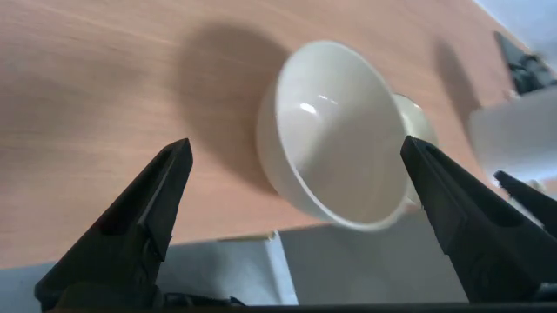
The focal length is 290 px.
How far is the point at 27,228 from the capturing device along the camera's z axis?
0.135 meters

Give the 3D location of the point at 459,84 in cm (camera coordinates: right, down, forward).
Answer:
(38.3, -15.7, 59.4)

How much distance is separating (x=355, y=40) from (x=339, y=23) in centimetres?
3.1

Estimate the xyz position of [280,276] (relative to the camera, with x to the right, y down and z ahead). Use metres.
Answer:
(0.011, 0.470, 1.127)

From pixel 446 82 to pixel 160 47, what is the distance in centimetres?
54.6

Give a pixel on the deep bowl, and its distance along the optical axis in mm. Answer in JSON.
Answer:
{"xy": [335, 169], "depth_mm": 265}

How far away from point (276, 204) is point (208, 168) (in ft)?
0.210

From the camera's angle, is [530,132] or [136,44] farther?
[530,132]

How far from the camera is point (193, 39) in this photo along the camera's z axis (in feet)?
0.738

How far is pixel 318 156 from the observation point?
0.267 m

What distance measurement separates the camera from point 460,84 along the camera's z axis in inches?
23.70

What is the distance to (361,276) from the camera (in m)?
0.755

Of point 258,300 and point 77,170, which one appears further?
point 258,300

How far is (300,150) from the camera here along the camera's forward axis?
0.845 feet

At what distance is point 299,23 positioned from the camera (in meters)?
0.319

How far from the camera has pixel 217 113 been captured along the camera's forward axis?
0.712ft

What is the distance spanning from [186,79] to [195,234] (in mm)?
112

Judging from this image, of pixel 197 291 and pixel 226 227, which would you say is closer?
pixel 226 227
